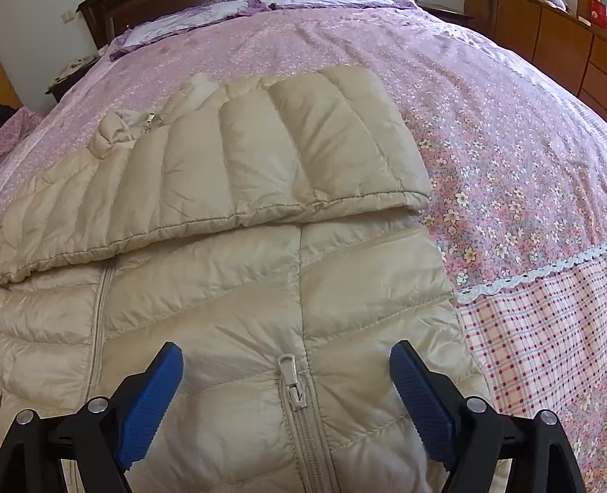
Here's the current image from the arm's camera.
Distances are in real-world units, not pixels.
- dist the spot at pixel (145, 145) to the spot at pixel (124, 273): 12 cm
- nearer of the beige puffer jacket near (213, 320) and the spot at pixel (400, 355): the spot at pixel (400, 355)
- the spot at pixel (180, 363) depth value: 10 cm
